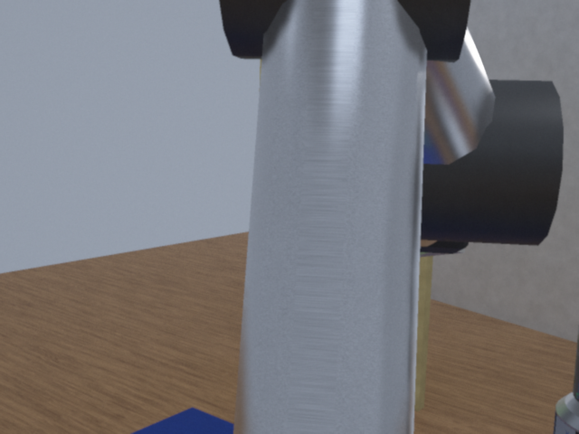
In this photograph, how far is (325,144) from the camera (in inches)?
8.51

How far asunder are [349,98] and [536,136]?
0.369 feet

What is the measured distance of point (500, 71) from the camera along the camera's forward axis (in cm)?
375.2

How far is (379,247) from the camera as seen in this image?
213mm

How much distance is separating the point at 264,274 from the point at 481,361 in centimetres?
316.8

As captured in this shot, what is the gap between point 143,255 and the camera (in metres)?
5.333

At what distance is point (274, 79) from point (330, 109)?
0.026m

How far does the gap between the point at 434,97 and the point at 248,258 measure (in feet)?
0.339

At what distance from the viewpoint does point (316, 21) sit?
22.4cm

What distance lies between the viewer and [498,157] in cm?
29.1

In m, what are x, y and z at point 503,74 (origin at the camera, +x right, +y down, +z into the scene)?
(1.180, -0.786, 3.740)

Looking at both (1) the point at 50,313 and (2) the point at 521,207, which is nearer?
(2) the point at 521,207

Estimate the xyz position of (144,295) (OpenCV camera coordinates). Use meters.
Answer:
(-0.892, 0.481, 4.167)

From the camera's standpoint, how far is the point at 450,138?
28.5 centimetres

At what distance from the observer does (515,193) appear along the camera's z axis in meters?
0.294

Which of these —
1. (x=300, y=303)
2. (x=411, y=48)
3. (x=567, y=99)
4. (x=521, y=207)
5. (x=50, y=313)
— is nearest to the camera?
(x=300, y=303)

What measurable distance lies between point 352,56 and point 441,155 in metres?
0.087

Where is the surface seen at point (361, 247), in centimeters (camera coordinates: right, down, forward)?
(2.2, 0.9, 21.1)

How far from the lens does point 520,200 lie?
295 mm

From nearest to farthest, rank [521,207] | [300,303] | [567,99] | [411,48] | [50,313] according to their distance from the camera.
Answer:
[300,303]
[411,48]
[521,207]
[567,99]
[50,313]

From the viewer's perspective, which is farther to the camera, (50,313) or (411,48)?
(50,313)

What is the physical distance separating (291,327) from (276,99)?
0.250 ft
